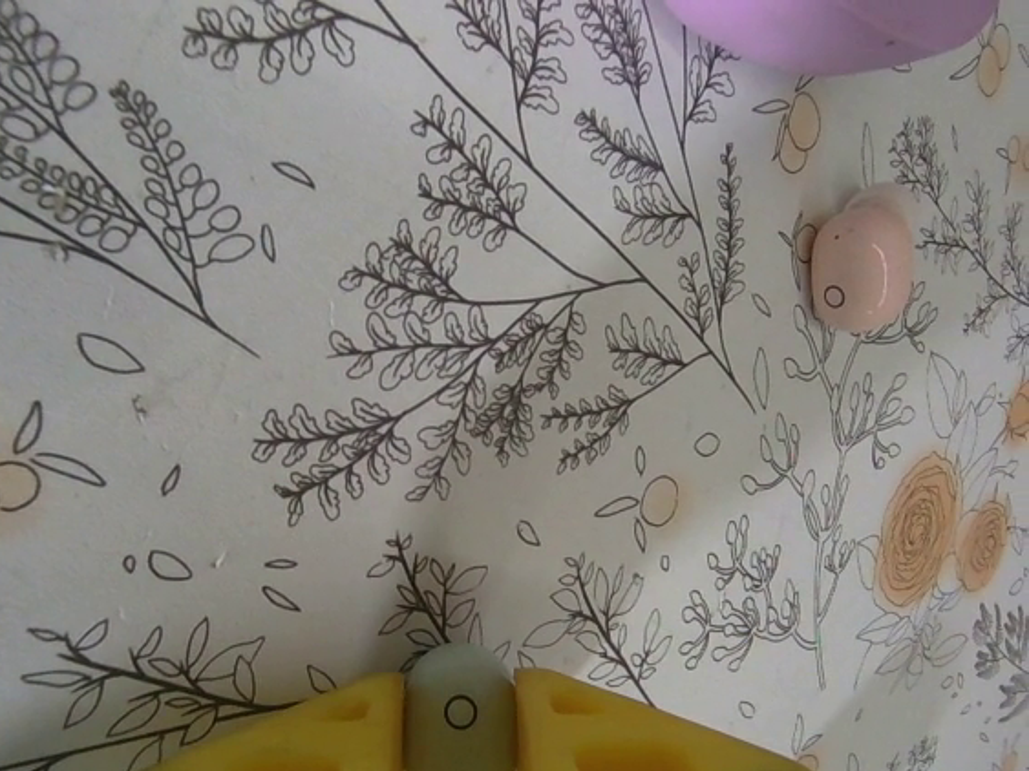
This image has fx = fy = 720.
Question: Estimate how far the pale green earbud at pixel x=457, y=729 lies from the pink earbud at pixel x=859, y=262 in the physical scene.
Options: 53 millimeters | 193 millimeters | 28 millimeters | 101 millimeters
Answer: 101 millimeters

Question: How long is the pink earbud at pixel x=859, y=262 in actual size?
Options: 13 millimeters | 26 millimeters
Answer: 26 millimeters

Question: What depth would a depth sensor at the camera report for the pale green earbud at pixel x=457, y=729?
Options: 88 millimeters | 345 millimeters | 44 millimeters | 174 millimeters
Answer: 88 millimeters

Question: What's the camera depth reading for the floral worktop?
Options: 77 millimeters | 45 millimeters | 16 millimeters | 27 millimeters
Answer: 77 millimeters

